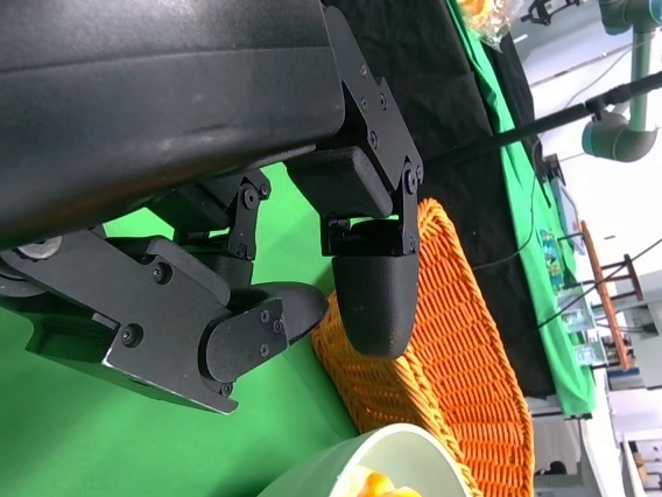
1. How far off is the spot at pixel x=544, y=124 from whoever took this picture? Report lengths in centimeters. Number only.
75.8
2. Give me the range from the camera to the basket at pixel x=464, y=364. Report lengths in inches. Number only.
18.0
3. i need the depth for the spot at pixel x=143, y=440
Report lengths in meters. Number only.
0.208
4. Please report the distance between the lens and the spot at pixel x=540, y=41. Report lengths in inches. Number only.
60.3
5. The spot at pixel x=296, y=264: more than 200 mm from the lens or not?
yes
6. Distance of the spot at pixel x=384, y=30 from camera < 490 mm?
no
